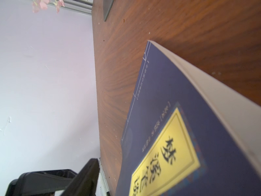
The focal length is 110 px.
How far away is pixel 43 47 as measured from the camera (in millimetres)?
473

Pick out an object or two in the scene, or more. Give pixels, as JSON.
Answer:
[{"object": "cover", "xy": [181, 118]}]

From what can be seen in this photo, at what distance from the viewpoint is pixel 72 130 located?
1.753 ft

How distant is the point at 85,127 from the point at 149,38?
0.54 meters

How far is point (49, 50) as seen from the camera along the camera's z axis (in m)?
0.48

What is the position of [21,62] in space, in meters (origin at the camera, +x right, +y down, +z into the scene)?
(-0.453, -0.136, 0.442)

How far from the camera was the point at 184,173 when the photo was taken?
0.241 ft

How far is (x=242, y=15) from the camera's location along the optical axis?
0.06m

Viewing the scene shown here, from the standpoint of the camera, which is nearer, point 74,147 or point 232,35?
point 232,35

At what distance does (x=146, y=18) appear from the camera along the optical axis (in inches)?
5.31

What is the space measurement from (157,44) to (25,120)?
0.60 metres

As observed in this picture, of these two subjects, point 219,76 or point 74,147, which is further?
point 74,147

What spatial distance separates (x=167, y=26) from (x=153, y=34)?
0.070 feet

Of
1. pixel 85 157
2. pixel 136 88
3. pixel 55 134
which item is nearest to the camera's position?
pixel 136 88

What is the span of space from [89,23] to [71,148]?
23.27 inches

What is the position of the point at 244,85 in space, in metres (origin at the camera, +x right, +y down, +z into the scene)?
(0.063, -0.007, 0.062)

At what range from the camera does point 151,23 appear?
12.7cm

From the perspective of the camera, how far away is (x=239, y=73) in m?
0.06
